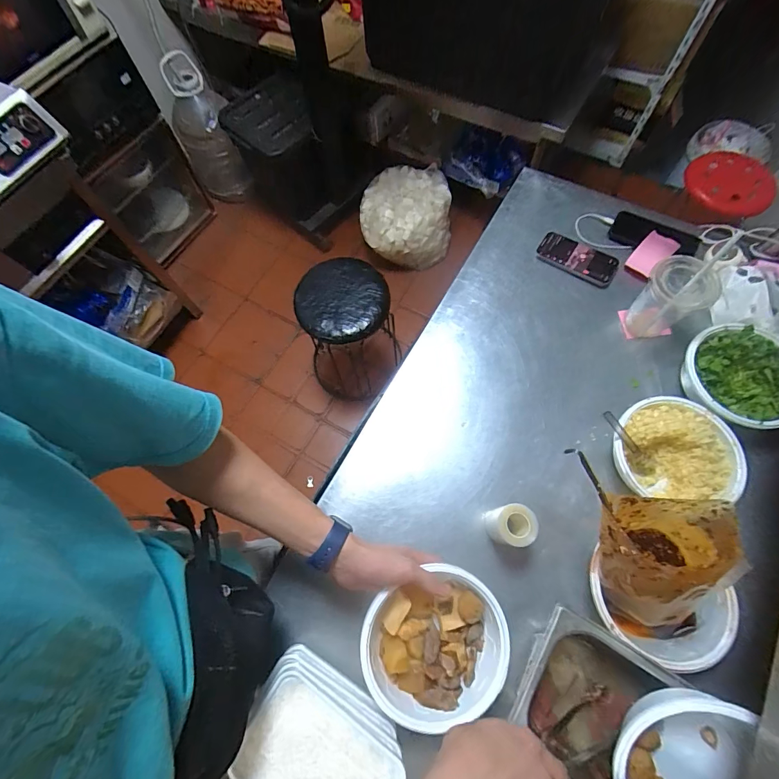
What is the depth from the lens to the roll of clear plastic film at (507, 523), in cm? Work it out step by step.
Edge pixels: (483, 525), (538, 525)
Real size across the line of sight ≈ 7.7 cm
Apparent size = 538 - 483 = 55 px
Focal length ≈ 380 px
Distance = focal length * real size / apparent size = 380 * 7.7 / 55 = 53.2 cm
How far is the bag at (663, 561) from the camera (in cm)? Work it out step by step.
Edge pixels: (598, 563), (747, 563)
Real size across the line of sight ≈ 17.6 cm
Apparent size = 747 - 598 = 149 px
Distance = focal length * real size / apparent size = 380 * 17.6 / 149 = 44.9 cm
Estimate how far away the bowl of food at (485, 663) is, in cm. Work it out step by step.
Edge pixels: (435, 562), (435, 734)
Real size across the line of sight ≈ 20.7 cm
Apparent size = 734 - 562 = 172 px
Distance = focal length * real size / apparent size = 380 * 20.7 / 172 = 45.7 cm
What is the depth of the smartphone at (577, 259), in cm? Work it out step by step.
Edge pixels: (540, 242), (614, 276)
Real size across the line of sight ≈ 16.0 cm
Apparent size = sqrt((614 - 540)^2 + (276 - 242)^2) = 81 px
Distance = focal length * real size / apparent size = 380 * 16.0 / 81 = 75.1 cm
